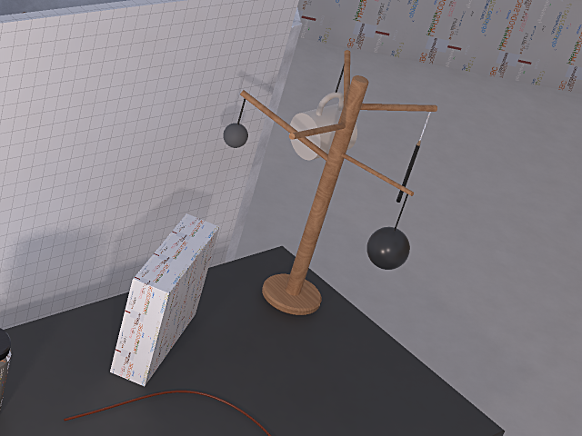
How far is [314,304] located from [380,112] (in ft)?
7.799

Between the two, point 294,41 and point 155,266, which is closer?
point 155,266

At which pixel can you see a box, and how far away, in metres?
[164, 299], 1.924 metres

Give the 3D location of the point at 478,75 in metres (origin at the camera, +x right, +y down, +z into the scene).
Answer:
(0.692, -0.524, 5.049)

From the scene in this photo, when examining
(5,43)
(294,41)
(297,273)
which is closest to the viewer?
(5,43)

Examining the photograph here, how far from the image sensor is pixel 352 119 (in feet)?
6.901

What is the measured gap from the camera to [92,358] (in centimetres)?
203.0

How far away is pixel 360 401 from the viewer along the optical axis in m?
2.108

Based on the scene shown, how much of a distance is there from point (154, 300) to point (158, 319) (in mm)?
31

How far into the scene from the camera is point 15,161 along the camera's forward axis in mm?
2042

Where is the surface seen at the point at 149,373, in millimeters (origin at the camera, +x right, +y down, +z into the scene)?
(-207, 228, 2006)

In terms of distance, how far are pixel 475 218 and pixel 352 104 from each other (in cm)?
210.6

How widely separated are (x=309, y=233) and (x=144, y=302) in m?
0.377

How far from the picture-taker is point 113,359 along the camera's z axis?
200.0 centimetres

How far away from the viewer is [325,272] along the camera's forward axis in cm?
367.5

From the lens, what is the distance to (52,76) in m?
1.998

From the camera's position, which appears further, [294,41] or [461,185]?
[461,185]

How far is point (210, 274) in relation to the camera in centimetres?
229.0
